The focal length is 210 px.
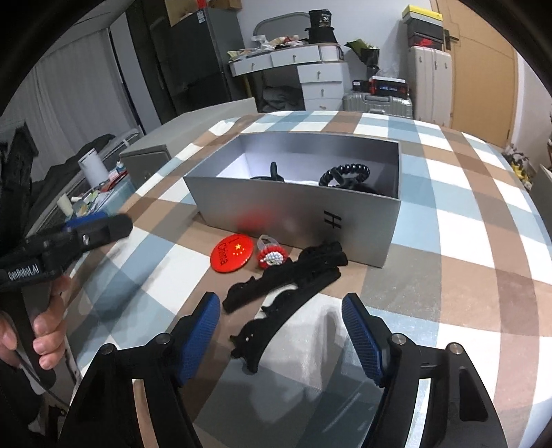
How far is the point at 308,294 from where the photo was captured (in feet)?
0.458

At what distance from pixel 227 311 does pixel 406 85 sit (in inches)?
57.32

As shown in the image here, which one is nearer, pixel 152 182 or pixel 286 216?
pixel 286 216

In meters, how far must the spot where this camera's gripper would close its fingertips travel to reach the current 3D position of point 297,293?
0.013

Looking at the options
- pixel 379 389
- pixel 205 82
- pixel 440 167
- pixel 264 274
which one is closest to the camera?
pixel 379 389

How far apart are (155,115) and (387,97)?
2731mm

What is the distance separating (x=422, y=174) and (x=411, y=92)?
1524mm

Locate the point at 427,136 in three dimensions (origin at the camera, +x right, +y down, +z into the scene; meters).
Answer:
(0.279, -0.197, 0.304)

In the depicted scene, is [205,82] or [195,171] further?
[205,82]

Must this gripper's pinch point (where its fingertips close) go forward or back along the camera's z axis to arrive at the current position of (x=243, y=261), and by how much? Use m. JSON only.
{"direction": "forward", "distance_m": 0.043}

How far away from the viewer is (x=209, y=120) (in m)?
0.468

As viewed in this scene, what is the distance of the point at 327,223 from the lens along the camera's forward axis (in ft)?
0.467

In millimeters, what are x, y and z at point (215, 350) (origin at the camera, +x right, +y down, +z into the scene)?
(-47, 78, 129)

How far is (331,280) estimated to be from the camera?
0.145 m

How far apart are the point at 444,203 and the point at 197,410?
0.962ft

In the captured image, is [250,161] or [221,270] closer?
[221,270]

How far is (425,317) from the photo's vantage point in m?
0.116

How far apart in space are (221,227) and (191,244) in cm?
3.8

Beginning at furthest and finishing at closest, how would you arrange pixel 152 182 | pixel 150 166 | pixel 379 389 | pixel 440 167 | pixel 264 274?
1. pixel 150 166
2. pixel 152 182
3. pixel 440 167
4. pixel 264 274
5. pixel 379 389

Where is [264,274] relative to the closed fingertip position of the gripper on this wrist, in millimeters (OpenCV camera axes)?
(-14, -11, 23)

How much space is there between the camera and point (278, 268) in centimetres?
15.1

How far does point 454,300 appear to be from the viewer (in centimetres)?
11.6

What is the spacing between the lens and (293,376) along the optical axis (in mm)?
110

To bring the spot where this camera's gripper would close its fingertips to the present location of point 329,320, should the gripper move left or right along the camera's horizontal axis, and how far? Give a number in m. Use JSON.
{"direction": "right", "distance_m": 0.030}

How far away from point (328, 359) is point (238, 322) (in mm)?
68

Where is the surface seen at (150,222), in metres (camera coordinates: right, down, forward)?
(-0.187, -0.025, 0.259)

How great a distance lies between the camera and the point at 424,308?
0.394 ft
